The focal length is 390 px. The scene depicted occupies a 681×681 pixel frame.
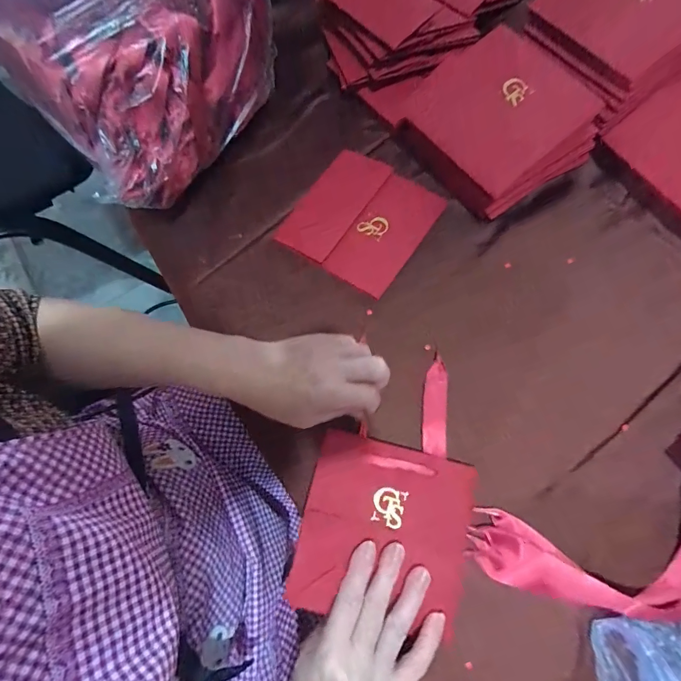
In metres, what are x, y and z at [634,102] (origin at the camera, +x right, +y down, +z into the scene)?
(0.295, -0.240, 0.391)

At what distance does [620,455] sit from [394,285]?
0.258 metres

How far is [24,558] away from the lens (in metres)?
0.201

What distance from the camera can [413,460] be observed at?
1.140 feet

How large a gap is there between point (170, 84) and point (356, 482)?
1.293 ft

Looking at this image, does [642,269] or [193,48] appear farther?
[642,269]

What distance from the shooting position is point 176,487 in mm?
367

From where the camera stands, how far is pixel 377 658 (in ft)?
0.955

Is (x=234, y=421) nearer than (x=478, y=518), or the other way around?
(x=478, y=518)

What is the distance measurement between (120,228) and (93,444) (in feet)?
2.959

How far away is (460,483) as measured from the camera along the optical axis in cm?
34.6

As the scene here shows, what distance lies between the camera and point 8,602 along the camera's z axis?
0.191 meters

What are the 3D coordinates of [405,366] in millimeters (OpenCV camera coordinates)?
(65, 26, 392)

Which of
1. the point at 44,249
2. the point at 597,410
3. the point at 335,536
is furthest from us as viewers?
the point at 44,249

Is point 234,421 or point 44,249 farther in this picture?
point 44,249

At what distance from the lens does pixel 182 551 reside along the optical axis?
33.2 cm

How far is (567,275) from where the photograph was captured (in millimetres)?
404

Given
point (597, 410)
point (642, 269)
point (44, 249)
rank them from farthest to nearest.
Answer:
point (44, 249) > point (642, 269) > point (597, 410)

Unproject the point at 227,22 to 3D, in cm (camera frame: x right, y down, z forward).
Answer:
(-10.6, -29.8, 36.5)

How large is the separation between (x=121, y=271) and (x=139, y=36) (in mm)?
496

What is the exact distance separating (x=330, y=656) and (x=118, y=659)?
144 mm

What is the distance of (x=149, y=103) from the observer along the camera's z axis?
0.357 meters

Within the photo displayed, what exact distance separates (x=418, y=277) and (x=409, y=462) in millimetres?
181
